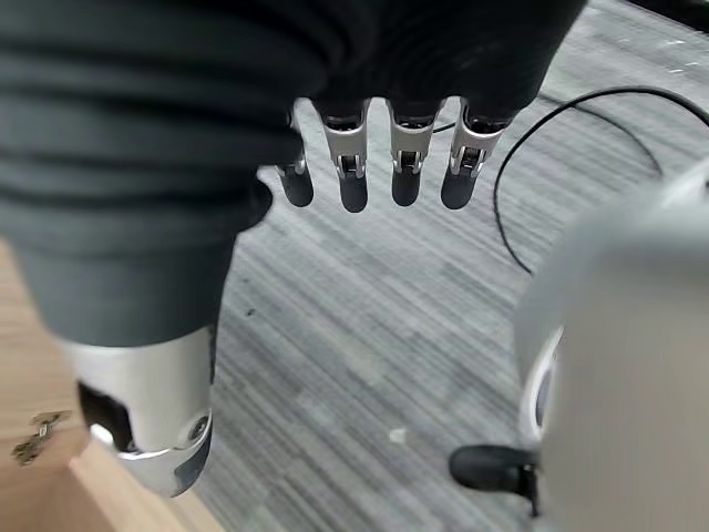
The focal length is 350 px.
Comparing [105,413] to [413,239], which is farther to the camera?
[413,239]

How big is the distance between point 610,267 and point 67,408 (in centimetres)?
79.0

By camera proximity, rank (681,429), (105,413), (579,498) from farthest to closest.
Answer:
(579,498), (681,429), (105,413)

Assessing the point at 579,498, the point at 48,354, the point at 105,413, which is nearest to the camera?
the point at 105,413

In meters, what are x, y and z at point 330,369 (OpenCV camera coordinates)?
(-0.012, 0.167, 0.658)

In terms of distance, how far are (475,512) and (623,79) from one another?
2.509ft

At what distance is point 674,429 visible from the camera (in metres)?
0.162

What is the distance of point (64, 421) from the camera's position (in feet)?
2.042

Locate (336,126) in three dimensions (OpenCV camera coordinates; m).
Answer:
(0.000, -0.060, 0.136)

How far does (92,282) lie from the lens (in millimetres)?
48

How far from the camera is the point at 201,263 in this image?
0.177 feet

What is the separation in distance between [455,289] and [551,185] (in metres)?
0.237

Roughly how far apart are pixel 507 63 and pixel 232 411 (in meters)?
0.750

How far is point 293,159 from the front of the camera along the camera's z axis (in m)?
0.063

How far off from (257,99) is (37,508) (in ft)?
3.096

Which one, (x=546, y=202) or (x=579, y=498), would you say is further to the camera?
(x=546, y=202)

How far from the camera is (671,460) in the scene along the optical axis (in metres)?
0.163

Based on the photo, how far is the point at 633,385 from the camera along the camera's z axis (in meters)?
0.173

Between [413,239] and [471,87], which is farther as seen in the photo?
[413,239]

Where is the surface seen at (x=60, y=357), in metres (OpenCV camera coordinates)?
(-0.446, 0.123, 0.563)

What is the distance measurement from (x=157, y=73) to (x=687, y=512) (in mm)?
262

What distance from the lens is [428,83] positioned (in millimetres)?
71

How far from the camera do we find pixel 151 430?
6.7 cm
